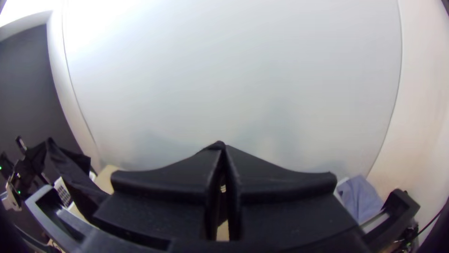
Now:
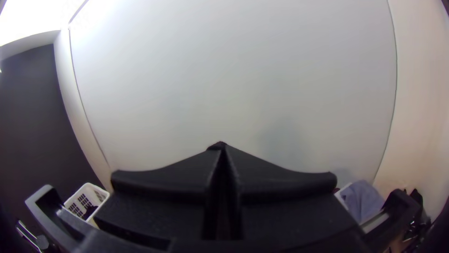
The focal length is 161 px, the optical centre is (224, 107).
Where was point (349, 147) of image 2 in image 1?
[346, 142]
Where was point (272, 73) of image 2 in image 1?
[271, 55]
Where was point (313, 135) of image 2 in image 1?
[310, 126]
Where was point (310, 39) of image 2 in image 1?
[314, 22]
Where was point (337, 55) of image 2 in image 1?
[342, 42]
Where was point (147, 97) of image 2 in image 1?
[135, 77]
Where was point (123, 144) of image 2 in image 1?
[111, 126]
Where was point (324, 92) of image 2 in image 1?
[326, 81]
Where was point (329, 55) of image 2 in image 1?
[334, 42]
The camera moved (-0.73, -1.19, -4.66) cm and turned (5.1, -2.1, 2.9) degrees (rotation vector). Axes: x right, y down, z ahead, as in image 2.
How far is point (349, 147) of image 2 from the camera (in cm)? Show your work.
Same point in image 1: (346, 142)
Lens distortion: too large to triangulate
Depth ≈ 53.2 cm
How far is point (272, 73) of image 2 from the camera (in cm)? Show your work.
Same point in image 1: (271, 55)
Lens distortion: small
With the camera's turn undone = (271, 55) rotated by (-5.1, 2.1, -2.9) degrees = (274, 68)
Shift in y = 68 - 73 = -5 px, too small to triangulate
Depth ≈ 52.0 cm
